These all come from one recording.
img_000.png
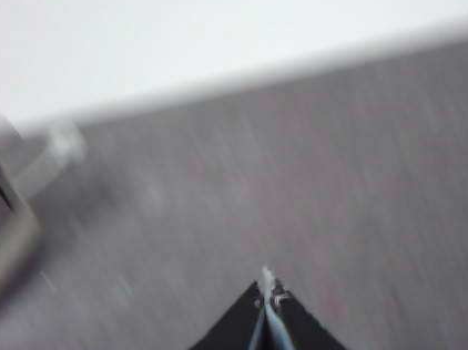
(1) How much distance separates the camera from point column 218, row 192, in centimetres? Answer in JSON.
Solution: {"answer_cm": 48.5}
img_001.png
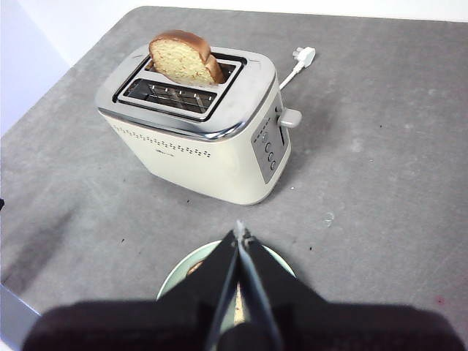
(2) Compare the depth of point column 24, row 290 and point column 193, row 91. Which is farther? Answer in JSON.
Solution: {"answer": "point column 24, row 290"}
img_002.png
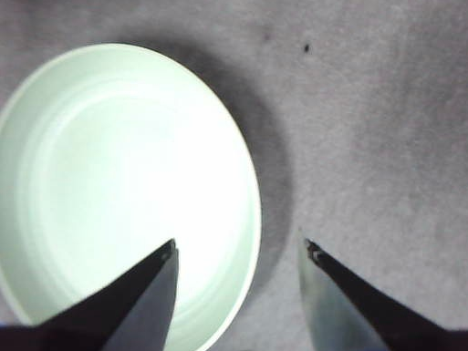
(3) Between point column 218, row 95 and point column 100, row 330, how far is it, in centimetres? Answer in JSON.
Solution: {"answer_cm": 19.2}
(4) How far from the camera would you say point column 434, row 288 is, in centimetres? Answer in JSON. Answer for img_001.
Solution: {"answer_cm": 39.6}
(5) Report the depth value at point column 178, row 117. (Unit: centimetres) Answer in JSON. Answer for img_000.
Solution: {"answer_cm": 72.1}
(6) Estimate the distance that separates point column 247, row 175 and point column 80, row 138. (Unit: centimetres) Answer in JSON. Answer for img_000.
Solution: {"answer_cm": 28.7}
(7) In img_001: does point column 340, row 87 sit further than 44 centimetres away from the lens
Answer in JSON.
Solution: {"answer": true}
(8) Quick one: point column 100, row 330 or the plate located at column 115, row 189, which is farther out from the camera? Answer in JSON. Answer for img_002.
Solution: {"answer": "plate located at column 115, row 189"}
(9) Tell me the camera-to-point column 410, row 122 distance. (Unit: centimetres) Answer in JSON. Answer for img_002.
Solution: {"answer_cm": 21.5}
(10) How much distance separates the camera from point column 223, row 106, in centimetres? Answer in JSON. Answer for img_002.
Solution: {"answer_cm": 25.0}
